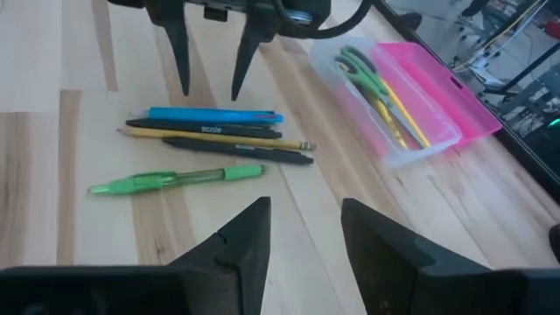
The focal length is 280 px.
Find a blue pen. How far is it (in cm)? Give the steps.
Pixel: (214, 115)
Endpoints: (147, 112), (282, 118)
Apparent size = sqrt((282 - 147)**2 + (118 - 112)**2) = 135 px
Actual size ~ 13.3 cm
Depth = focal length * actual size / apparent size = 280 * 13.3 / 135 = 27.6 cm
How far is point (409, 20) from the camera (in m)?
0.66
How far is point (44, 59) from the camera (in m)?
0.26
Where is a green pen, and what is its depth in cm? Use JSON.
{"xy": [175, 180], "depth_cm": 22.5}
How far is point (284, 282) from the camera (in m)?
0.21
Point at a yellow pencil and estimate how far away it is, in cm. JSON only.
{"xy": [219, 138], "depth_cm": 26.9}
